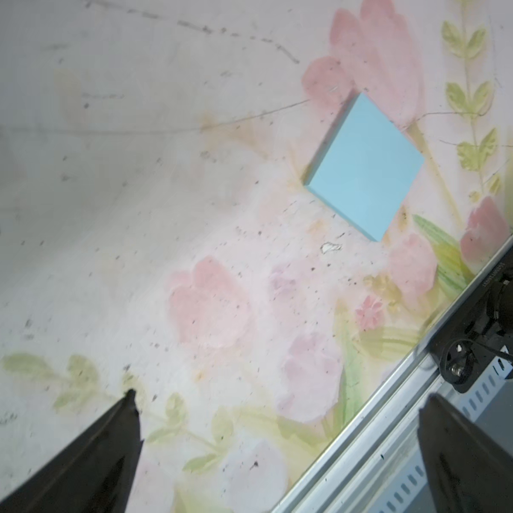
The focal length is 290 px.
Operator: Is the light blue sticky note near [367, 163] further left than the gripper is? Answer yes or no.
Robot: No
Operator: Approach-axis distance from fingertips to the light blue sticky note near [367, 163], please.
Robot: 6.5 inches
